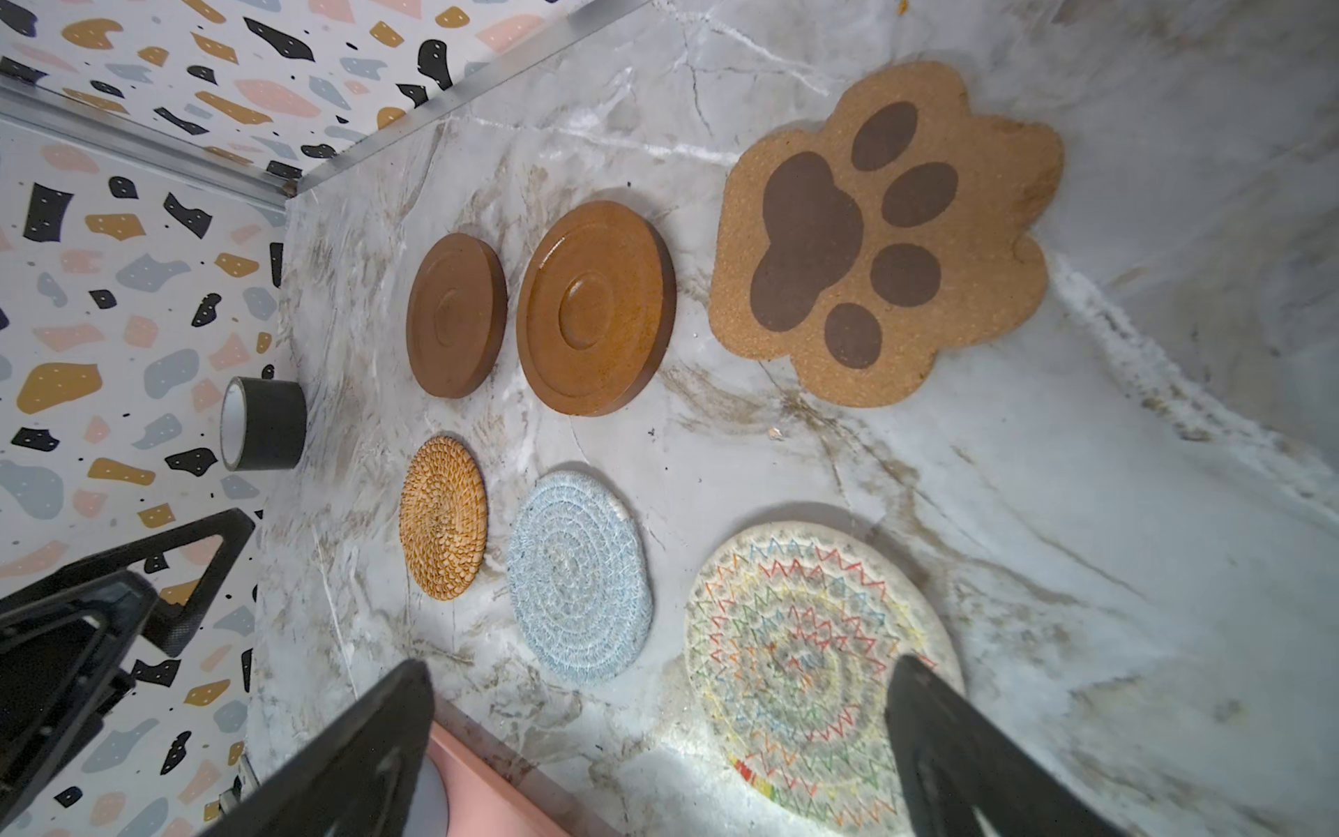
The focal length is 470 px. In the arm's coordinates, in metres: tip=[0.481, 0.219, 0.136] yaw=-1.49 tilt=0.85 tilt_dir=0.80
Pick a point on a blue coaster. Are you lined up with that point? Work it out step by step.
Blue coaster: pixel (579, 585)
Spot straight below the gripper: (822, 586)
Gap right in the picture: about -0.130 m
Gap up in the picture: about -0.014 m
Picture right, in the arm's axes = (cos(yaw), sin(yaw)) = (cos(-1.49), sin(-1.49)) = (0.081, -0.997)
Picture up, in the arm's axes = (-sin(yaw), cos(yaw)) = (0.997, 0.081)
Move = gap right * picture right + gap up * picture up = -0.130 * (0.081, -0.997) + (-0.014) * (0.997, 0.081) = (-0.024, 0.128) m
New position = tip + move = (0.481, 0.219) + (-0.024, 0.128) = (0.457, 0.347) m
Length of the move = sqrt((-0.024)^2 + 0.128^2) = 0.130 m
Lined up (within 0.02 m)? 0.130 >= 0.02, so no
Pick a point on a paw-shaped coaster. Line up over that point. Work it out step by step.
Paw-shaped coaster: pixel (881, 259)
Spot straight below the gripper: (822, 586)
Gap right in the picture: about 0.029 m
Gap up in the picture: about 0.113 m
Picture right, in the arm's axes = (cos(yaw), sin(yaw)) = (cos(-1.49), sin(-1.49)) = (0.081, -0.997)
Picture up, in the arm's axes = (-sin(yaw), cos(yaw)) = (0.997, 0.081)
Move = gap right * picture right + gap up * picture up = 0.029 * (0.081, -0.997) + 0.113 * (0.997, 0.081) = (0.115, -0.020) m
New position = tip + move = (0.481, 0.219) + (0.115, -0.020) = (0.596, 0.199) m
Length of the move = sqrt(0.115^2 + (-0.020)^2) = 0.117 m
Lined up already (within 0.02 m)? 0.117 >= 0.02, so no
